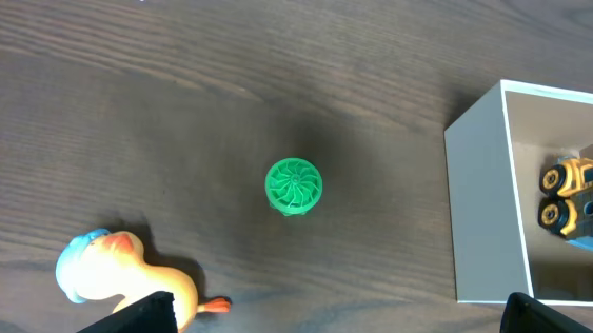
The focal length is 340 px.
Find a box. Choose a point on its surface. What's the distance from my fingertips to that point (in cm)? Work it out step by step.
Where the fingertips would meet: pixel (331, 311), depth ≈ 9.5 cm
Box: pixel (532, 122), depth ≈ 34.8 cm
Forward = object depth - fingertip depth = 34.8 - 9.5 = 25.3 cm
Right of the fingertips ≈ 20.3 cm
Down from the fingertips ≈ -10.2 cm
Total distance = √(forward² + right² + down²) = √(25.3² + 20.3² + (-10.2)²) = 34.0 cm
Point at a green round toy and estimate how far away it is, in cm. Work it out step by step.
Pixel: (293, 177)
Edge pixels: (265, 187), (321, 187)
Span in pixels = 321 - 265 = 56 px
Physical span ≈ 5.0 cm
Depth = focal length · physical span / span in pixels = 340 · 5.0 / 56 = 30.4 cm
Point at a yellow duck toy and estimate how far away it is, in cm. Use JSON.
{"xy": [103, 270], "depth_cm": 24.2}
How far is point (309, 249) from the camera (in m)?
0.320
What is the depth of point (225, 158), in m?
0.330
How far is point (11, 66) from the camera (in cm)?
31.5
